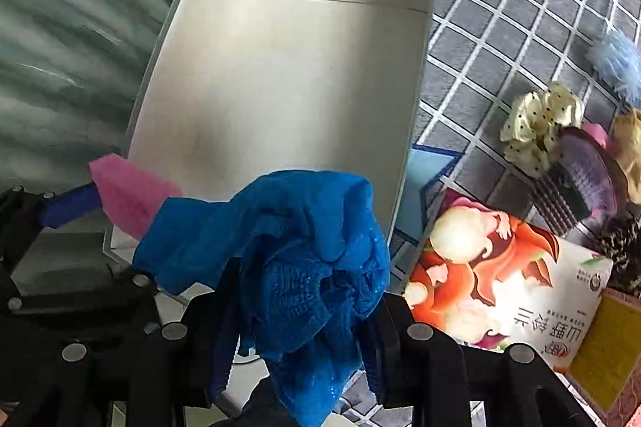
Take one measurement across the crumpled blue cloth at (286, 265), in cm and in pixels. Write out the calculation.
Actual size ≈ 5.2 cm
Edges: (239, 315), (369, 181)
Size in the image = √((369 − 239)² + (315 − 181)²) = 187 px
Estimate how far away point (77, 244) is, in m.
0.74
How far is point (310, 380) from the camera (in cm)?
8.7
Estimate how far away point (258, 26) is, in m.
0.32
